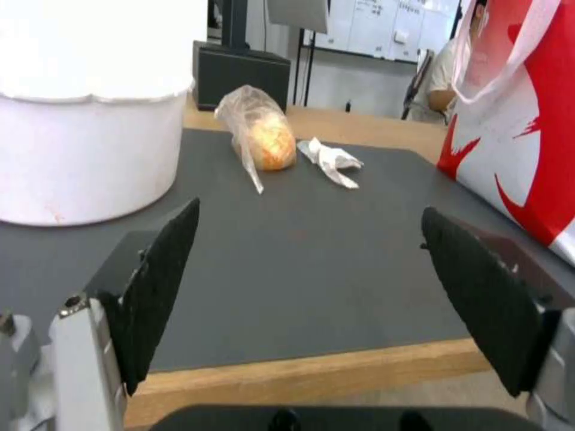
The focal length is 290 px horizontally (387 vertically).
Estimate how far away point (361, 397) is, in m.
0.201
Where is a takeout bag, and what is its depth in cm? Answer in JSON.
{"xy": [510, 142], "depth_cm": 38.0}
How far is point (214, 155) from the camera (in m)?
0.404
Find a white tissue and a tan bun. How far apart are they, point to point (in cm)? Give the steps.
White tissue: at (330, 159), depth ≈ 41.6 cm
Tan bun: at (272, 141), depth ≈ 38.4 cm
Difference across the image ≈ 8.2 cm
Depth difference = 41.6 - 38.4 = 3.2 cm
Distance = sqrt(difference across the image^2 + depth difference^2) = sqrt(8.2^2 + 3.2^2) = 8.8 cm
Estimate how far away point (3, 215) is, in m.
0.214
